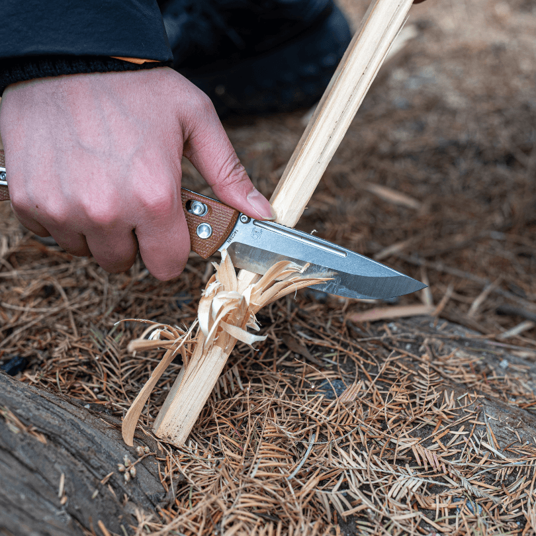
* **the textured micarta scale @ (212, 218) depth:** 26.8 centimeters
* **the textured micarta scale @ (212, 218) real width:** 2.7 centimeters
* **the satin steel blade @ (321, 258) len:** 9.0 centimeters
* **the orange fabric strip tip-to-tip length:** 2.1 centimeters
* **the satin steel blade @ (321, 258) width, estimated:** 2.2 centimeters
